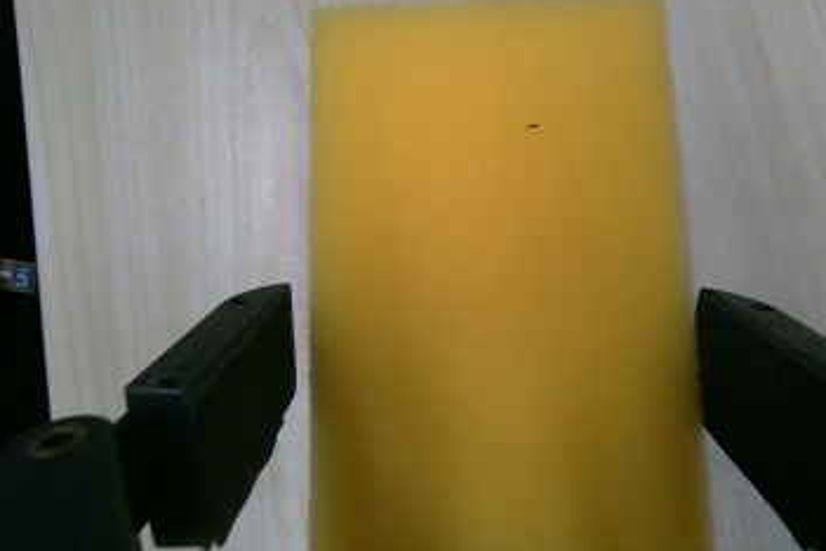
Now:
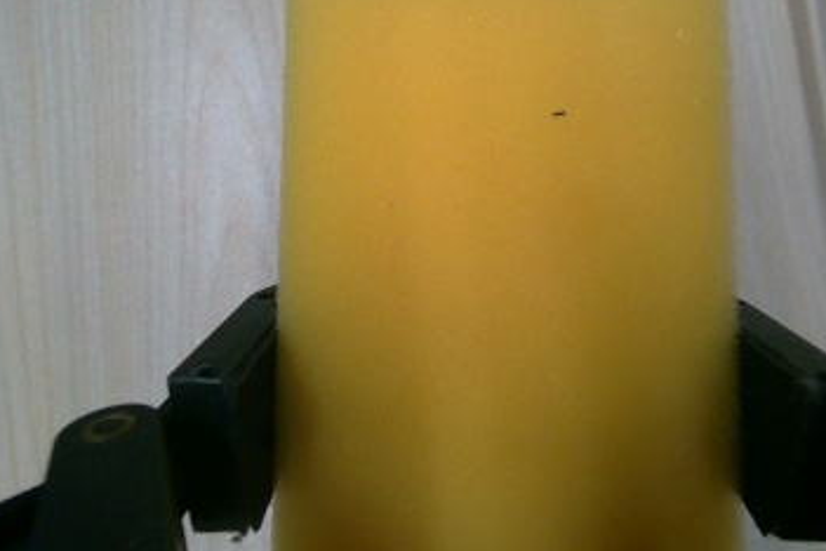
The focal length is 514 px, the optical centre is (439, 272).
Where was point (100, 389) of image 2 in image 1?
hidden
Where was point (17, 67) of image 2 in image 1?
[81, 85]
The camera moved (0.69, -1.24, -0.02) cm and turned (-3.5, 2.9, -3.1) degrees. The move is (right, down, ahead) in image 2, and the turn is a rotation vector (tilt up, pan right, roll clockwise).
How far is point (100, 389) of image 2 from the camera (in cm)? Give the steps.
Match in image 1: hidden, so can't triangulate
Estimated depth: about 12.8 cm
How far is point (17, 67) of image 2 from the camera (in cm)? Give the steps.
Match in image 1: (81, 85)
Lens distortion: small
Corrected for the turn = (81, 85) rotated by (3.5, -2.9, 3.1) degrees = (43, 19)
Disparity in y = 19 - 67 = -48 px
Pixels from centre = 19 - 272 = -253 px
Depth = (focal length * move down - pixels from centre * move ahead) / disparity = (514 * (-1.24) - (-253) * (-0.02)) / (-48) = (-637.36 - 5.06) / (-48) = -642.42 / (-48) = 13.4 cm
